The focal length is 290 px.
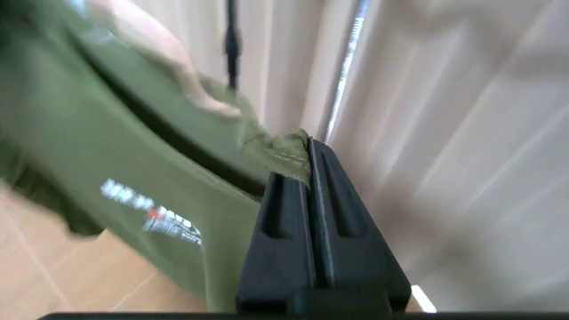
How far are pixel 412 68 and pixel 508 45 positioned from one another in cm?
15.1

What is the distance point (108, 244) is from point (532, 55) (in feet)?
4.272

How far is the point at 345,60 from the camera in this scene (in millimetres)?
617

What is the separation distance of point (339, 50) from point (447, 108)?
0.822 ft

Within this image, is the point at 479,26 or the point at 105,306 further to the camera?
the point at 105,306

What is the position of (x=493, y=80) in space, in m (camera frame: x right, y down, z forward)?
(0.369, -0.138, 0.496)

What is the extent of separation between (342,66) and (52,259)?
1.182 metres

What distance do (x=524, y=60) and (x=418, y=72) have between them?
160 millimetres

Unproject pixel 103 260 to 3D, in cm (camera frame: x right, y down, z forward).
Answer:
(-64.7, 36.3, 103.0)

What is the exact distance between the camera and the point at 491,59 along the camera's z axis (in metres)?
0.476

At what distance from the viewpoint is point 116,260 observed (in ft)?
3.385

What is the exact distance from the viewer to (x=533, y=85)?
47.0 centimetres

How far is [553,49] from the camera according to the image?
1.402 ft

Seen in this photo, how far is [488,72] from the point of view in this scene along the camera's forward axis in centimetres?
49.2

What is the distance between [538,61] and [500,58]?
49mm

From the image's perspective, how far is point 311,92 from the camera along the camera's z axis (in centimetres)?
71.8

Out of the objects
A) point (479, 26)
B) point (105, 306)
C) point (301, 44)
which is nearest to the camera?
point (479, 26)

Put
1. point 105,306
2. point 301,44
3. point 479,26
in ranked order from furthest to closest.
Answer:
point 105,306 > point 301,44 > point 479,26

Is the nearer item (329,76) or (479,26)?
(479,26)

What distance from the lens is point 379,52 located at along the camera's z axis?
568 millimetres

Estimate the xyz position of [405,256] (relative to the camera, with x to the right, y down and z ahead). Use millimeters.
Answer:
(439, 344, 1016)

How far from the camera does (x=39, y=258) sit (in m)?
1.024
